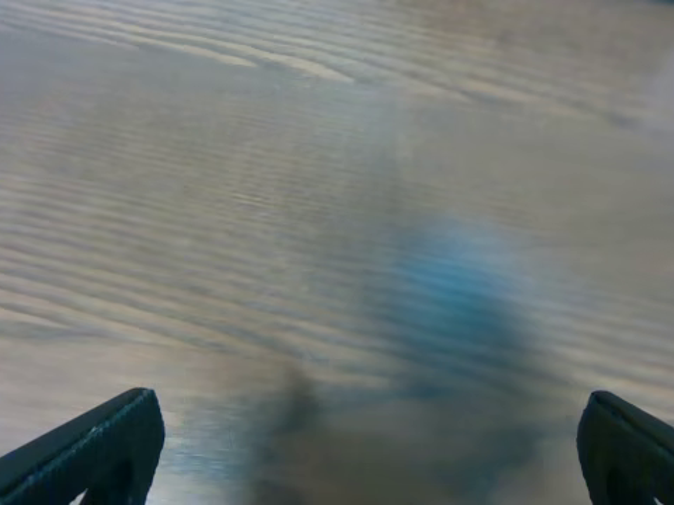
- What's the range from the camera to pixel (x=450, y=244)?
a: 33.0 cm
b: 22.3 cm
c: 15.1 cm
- b
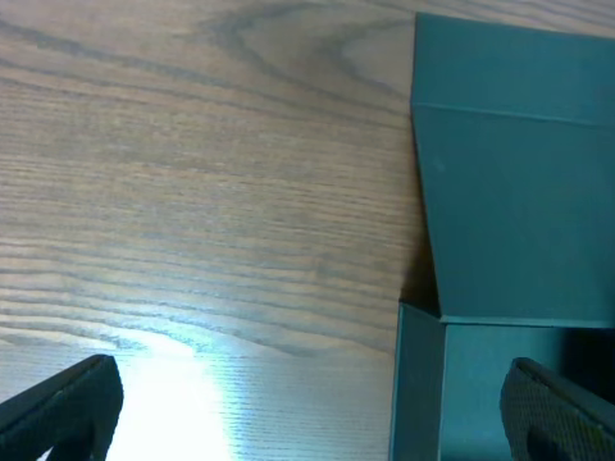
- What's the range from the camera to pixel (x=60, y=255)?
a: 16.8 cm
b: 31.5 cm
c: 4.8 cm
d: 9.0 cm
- b
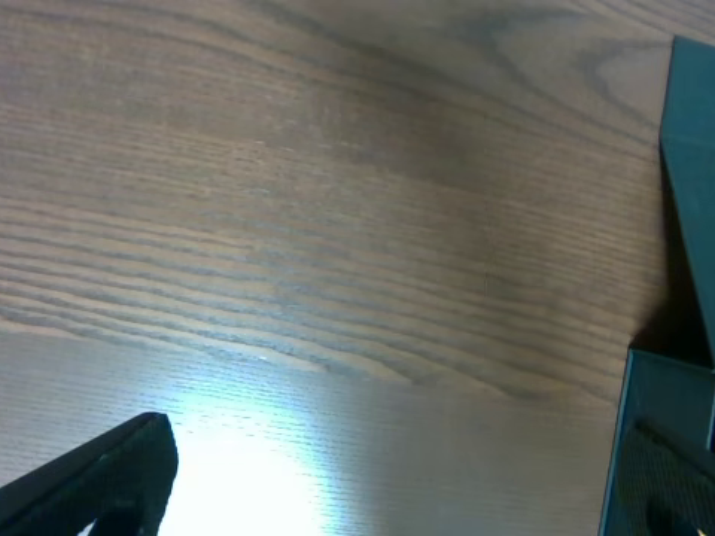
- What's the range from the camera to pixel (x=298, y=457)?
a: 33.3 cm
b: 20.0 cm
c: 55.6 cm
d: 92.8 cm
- a
